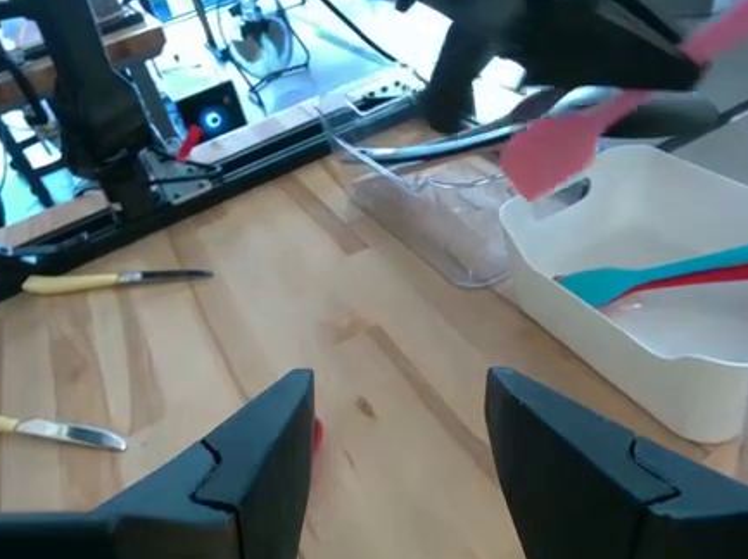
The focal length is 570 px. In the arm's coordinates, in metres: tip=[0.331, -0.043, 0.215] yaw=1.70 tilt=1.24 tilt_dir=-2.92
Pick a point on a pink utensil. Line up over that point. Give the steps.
Pink utensil: at (551, 150)
Spot straight below the gripper: below the picture
Gap right in the picture ≈ 0.076 m
Gap up in the picture ≈ 0.202 m
Picture right, in the arm's axes = (cos(yaw), sin(yaw)) = (cos(1.70), sin(1.70)) = (-0.129, 0.992)
Picture up, in the arm's axes = (-sin(yaw), cos(yaw)) = (-0.992, -0.129)
Move = gap right × picture right + gap up × picture up = 0.076 × (-0.129, 0.992) + 0.202 × (-0.992, -0.129) = (-0.210, 0.049) m
New position = tip + move = (0.331, -0.043) + (-0.210, 0.049) = (0.121, 0.006) m
Distance to move = √((-0.210)² + 0.049²) = 0.216 m
Lined up before the move (within 0.02 m)? 0.216 ≥ 0.02, so no
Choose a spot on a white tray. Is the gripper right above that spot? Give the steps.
White tray: at (669, 340)
Spot straight below the gripper: below the picture
Gap right in the picture ≈ 0.145 m
Gap up in the picture ≈ 0.201 m
Picture right, in the arm's axes = (cos(yaw), sin(yaw)) = (cos(1.70), sin(1.70)) = (-0.129, 0.992)
Picture up, in the arm's axes = (-sin(yaw), cos(yaw)) = (-0.992, -0.129)
Move = gap right × picture right + gap up × picture up = 0.145 × (-0.129, 0.992) + 0.201 × (-0.992, -0.129) = (-0.218, 0.118) m
New position = tip + move = (0.331, -0.043) + (-0.218, 0.118) = (0.113, 0.075) m
Distance to move = √((-0.218)² + 0.118²) = 0.248 m
Lined up (within 0.02 m)? 0.248 ≥ 0.02, so no
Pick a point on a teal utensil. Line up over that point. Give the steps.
Teal utensil: at (600, 285)
Spot straight below the gripper: below the picture
Gap right in the picture ≈ 0.110 m
Gap up in the picture ≈ 0.235 m
Picture right, in the arm's axes = (cos(yaw), sin(yaw)) = (cos(1.70), sin(1.70)) = (-0.129, 0.992)
Picture up, in the arm's axes = (-sin(yaw), cos(yaw)) = (-0.992, -0.129)
Move = gap right × picture right + gap up × picture up = 0.110 × (-0.129, 0.992) + 0.235 × (-0.992, -0.129) = (-0.247, 0.079) m
New position = tip + move = (0.331, -0.043) + (-0.247, 0.079) = (0.084, 0.036) m
Distance to move = √((-0.247)² + 0.079²) = 0.259 m
Lined up before the move (within 0.02 m)? 0.259 ≥ 0.02, so no
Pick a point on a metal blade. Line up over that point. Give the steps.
Metal blade: at (75, 433)
Spot straight below the gripper: below the picture
Gap right in the picture ≈ -0.293 m
Gap up in the picture ≈ 0.193 m
Picture right, in the arm's axes = (cos(yaw), sin(yaw)) = (cos(1.70), sin(1.70)) = (-0.129, 0.992)
Picture up, in the arm's axes = (-sin(yaw), cos(yaw)) = (-0.992, -0.129)
Move = gap right × picture right + gap up × picture up = -0.293 × (-0.129, 0.992) + 0.193 × (-0.992, -0.129) = (-0.154, -0.316) m
New position = tip + move = (0.331, -0.043) + (-0.154, -0.316) = (0.177, -0.359) m
Distance to move = √((-0.154)² + (-0.316)²) = 0.352 m
Lined up before the move (within 0.02 m)? 0.352 ≥ 0.02, so no
